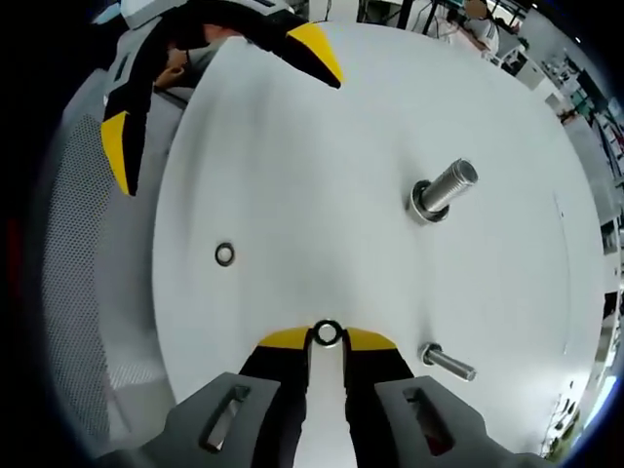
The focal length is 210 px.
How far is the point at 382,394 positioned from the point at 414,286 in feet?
0.36

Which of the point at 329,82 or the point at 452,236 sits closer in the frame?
the point at 329,82

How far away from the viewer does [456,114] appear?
0.19 m

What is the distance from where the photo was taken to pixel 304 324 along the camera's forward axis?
0.459 feet

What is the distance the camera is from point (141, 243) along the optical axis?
0.500 ft

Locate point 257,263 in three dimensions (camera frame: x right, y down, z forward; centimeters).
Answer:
(-4.6, 1.9, 15.0)

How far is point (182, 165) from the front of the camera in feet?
0.56

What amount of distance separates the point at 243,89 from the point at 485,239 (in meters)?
0.32

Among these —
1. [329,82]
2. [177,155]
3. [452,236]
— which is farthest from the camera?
[177,155]

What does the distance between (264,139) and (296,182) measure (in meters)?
0.06

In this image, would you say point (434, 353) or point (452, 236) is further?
point (452, 236)

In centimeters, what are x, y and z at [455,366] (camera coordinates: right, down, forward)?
(8.5, 7.9, 8.9)

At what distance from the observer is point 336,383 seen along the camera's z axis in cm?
12.9

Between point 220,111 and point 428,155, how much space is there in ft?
0.76

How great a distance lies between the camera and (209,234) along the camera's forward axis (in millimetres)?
155

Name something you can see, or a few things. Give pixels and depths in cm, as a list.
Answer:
- washer (329, 332): 12.6 cm

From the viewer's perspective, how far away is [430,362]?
124mm

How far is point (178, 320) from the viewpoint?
5.47 inches
